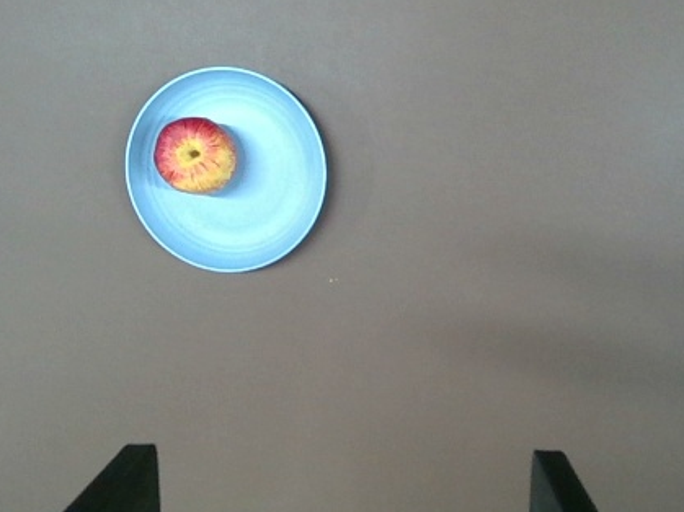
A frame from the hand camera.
Is the point at column 31, row 320 farther from the camera than the point at column 443, row 64, or is it the other way around?
Answer: The point at column 31, row 320.
If I'm looking through this camera, how far away is the point at column 160, row 4?
Answer: 62.4cm.
How far do you reckon the point at column 342, row 72 is from the point at column 518, row 506?
Answer: 49.6cm.
Depth to the point at column 645, row 359, please.
Answer: 63.3cm.
